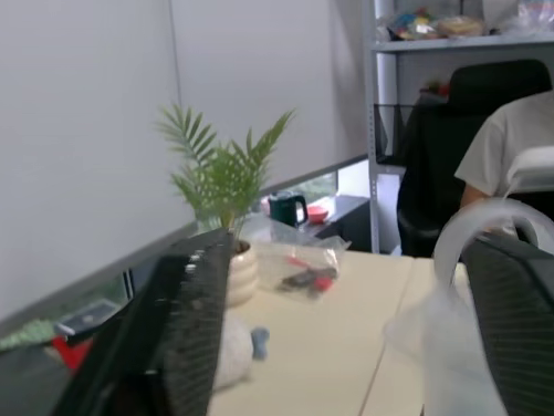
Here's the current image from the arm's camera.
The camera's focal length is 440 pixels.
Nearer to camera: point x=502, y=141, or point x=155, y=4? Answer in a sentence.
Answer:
Between point x=155, y=4 and point x=502, y=141, the nearer to the camera turns out to be point x=155, y=4.
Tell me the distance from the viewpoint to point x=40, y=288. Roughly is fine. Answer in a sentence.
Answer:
Point x=40, y=288 has a depth from the camera of 70 cm.
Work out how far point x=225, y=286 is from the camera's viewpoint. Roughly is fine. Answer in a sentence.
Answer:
The camera is separated from point x=225, y=286 by 10 cm.
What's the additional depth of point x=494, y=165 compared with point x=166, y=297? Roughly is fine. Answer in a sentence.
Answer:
Taking point x=166, y=297 as the reference, point x=494, y=165 is farther away by 101 cm.
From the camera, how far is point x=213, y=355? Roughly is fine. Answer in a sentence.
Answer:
The distance between the lens and point x=213, y=355 is 9 cm.
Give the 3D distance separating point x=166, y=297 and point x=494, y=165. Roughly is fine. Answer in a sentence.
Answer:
A straight line from point x=166, y=297 to point x=494, y=165 would be 117 cm long.
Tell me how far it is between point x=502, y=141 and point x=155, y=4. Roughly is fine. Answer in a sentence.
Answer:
The distance separating point x=502, y=141 and point x=155, y=4 is roughly 87 cm.
